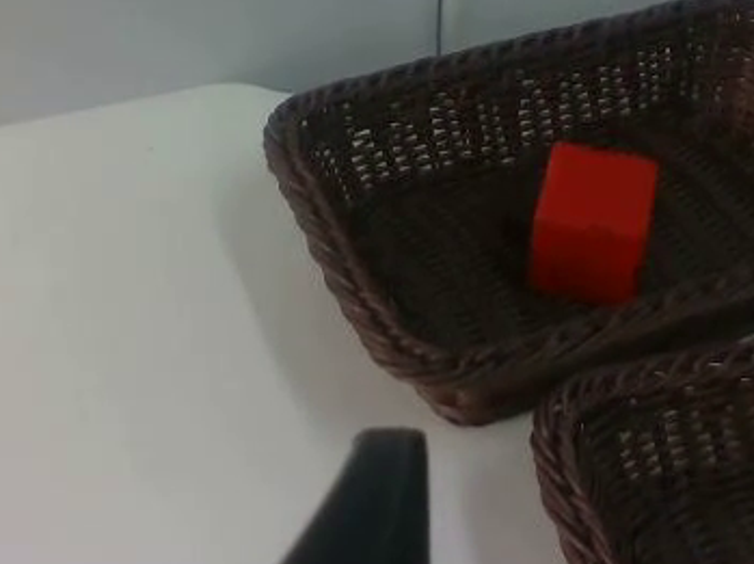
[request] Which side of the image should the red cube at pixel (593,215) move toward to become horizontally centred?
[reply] left
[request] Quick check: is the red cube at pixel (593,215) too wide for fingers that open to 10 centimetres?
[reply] no
